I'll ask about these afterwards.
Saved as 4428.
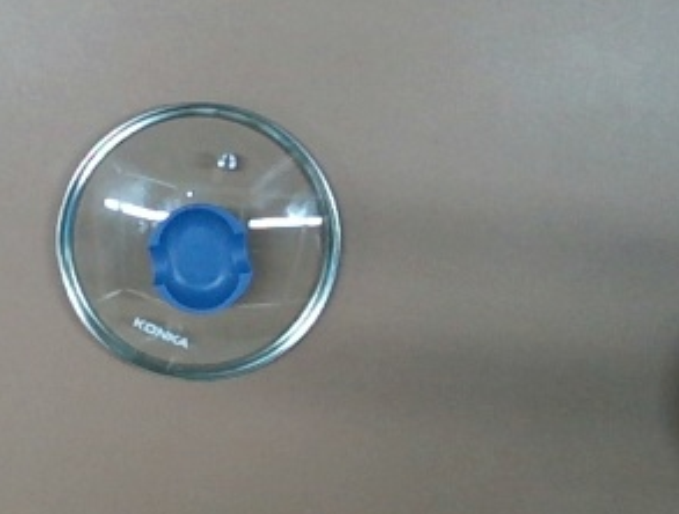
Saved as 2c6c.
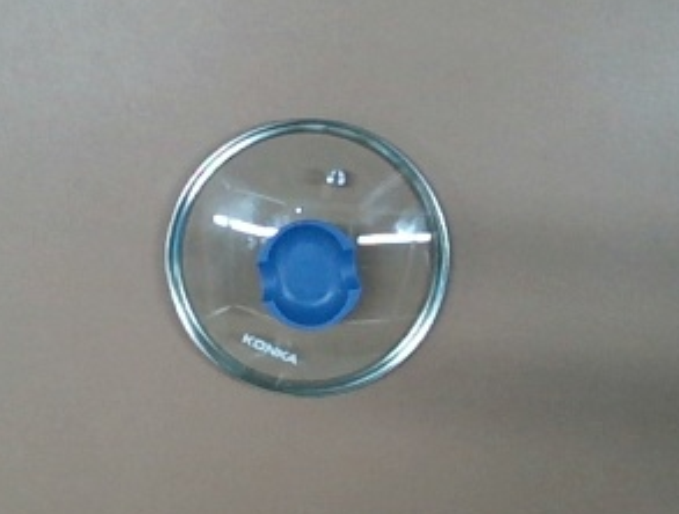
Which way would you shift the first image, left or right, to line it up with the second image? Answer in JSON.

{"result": "right"}

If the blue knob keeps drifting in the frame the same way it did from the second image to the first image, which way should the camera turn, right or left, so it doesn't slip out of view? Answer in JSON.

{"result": "left"}

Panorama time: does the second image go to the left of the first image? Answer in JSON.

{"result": "yes"}

